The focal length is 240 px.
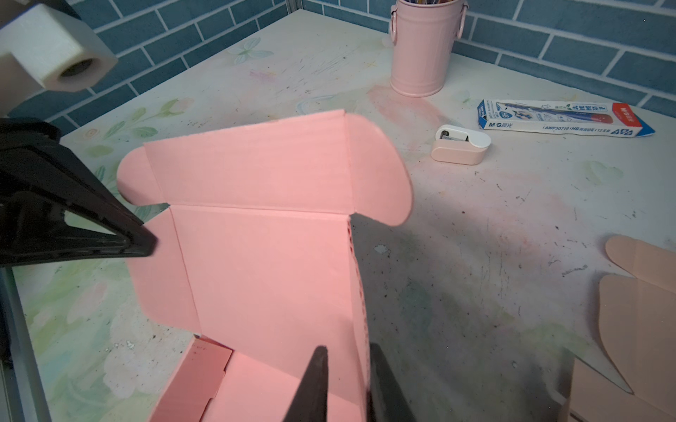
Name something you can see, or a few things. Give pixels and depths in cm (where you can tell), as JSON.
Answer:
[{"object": "flat peach cardboard blank", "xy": [639, 310]}, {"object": "paper box", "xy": [263, 255], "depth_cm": 13.7}]

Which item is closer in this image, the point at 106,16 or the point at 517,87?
the point at 517,87

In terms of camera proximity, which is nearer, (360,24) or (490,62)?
(490,62)

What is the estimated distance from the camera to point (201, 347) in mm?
192

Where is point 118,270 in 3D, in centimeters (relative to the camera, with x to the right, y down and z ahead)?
(-26.6, 5.5, 28.1)

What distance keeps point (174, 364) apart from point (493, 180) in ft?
1.300

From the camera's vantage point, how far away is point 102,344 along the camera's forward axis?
23.9cm

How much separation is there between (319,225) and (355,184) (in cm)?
2.8

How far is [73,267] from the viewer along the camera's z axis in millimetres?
289

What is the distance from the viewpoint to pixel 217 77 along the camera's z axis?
0.497m

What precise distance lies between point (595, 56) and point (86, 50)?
59.4 centimetres

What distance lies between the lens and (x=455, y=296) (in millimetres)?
234

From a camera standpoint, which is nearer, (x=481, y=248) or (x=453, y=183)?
(x=481, y=248)

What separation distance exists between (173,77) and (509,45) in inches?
26.38

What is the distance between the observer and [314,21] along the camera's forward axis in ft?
1.977

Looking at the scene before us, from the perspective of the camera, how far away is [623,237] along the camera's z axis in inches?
9.32

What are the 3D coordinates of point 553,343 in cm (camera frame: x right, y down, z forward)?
(18.3, 10.0, 20.7)

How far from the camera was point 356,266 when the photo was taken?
0.103 meters
